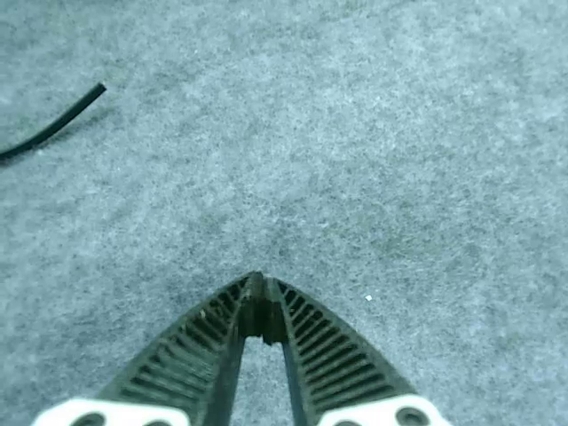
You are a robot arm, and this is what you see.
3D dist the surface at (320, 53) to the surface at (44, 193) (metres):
0.13
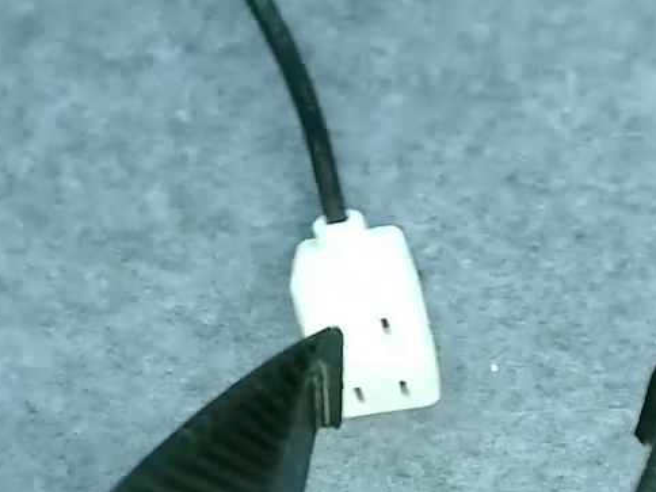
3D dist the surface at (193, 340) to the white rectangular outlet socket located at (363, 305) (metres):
0.05
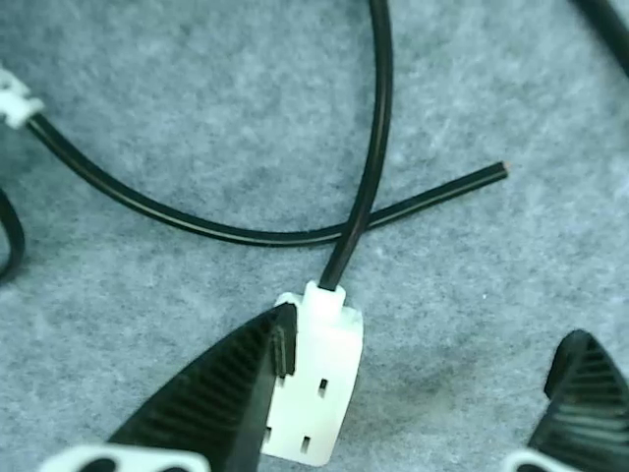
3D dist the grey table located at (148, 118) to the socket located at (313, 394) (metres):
0.09
